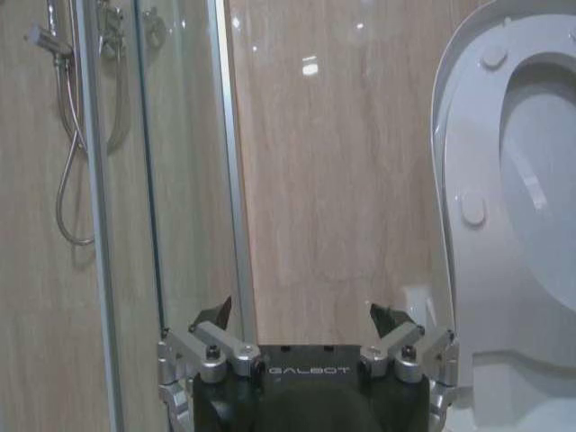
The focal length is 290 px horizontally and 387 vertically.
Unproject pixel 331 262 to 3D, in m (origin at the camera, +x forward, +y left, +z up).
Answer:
(0.752, -0.108, -0.083)

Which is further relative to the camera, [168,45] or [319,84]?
[319,84]

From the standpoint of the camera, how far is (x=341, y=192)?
2.502ft

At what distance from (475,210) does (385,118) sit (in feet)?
1.325

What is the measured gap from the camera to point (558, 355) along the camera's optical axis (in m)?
0.368

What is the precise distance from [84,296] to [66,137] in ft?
1.202

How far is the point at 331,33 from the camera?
2.611 feet

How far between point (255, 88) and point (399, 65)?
389mm

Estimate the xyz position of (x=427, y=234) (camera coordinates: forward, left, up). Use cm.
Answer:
(72.7, -34.4, -2.8)

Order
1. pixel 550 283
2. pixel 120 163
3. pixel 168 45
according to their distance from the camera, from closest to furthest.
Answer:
pixel 550 283 < pixel 168 45 < pixel 120 163

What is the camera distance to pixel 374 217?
0.746 meters

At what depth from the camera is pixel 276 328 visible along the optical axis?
759 millimetres

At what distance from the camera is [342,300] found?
0.739 m

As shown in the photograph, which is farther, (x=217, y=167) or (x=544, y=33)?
(x=217, y=167)

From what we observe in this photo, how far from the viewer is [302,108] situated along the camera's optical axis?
795mm

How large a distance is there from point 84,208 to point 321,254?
0.716 meters

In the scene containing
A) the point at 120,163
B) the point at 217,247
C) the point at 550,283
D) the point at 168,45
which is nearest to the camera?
the point at 550,283

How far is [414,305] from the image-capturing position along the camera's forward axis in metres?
0.620

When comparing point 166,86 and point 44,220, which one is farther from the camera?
point 44,220

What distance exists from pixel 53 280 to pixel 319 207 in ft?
2.703

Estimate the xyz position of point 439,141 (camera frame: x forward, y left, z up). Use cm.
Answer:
(47.1, -24.4, 9.5)

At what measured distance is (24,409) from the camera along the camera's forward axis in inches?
35.12

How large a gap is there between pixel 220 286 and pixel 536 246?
62.2cm
